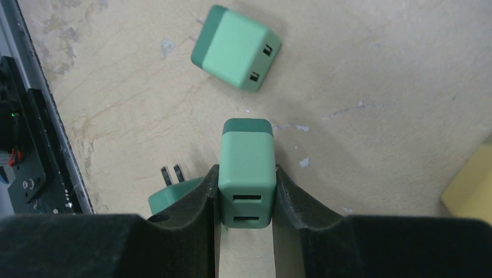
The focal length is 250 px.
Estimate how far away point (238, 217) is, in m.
0.127
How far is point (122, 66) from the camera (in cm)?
24.3
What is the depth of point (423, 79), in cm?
12.9
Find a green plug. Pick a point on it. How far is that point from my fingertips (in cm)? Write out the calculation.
Where the fingertips would meet: at (247, 169), depth ≈ 15.0 cm
Green plug: at (238, 44), depth ≈ 15.0 cm
Forward = object depth − fingertip depth = 15.0 − 15.0 = 0.0 cm
Right of the fingertips ≈ -0.6 cm
Down from the fingertips ≈ -7.4 cm
Straight-line distance = √(forward² + right² + down²) = √(0.0² + (-0.6)² + (-7.4)²) = 7.4 cm
